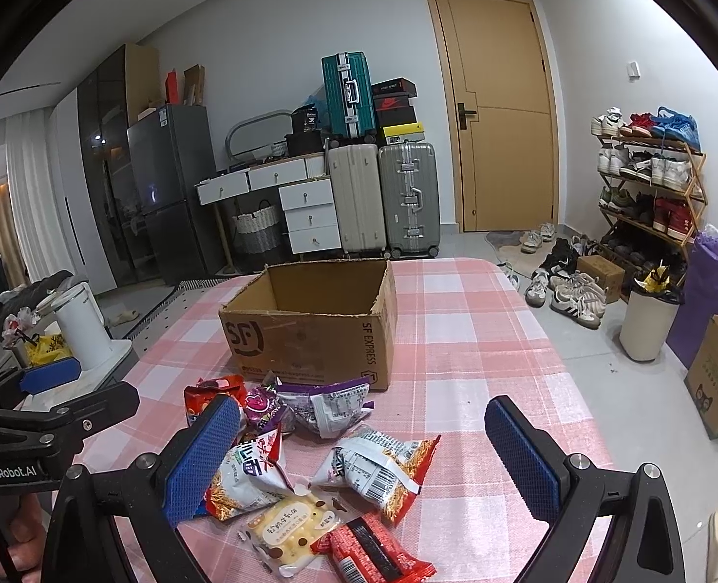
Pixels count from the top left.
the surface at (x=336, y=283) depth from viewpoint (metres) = 0.423
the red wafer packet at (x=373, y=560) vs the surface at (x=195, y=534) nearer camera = red wafer packet at (x=373, y=560)
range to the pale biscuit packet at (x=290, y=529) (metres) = 0.161
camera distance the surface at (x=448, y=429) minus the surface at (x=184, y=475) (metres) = 0.190
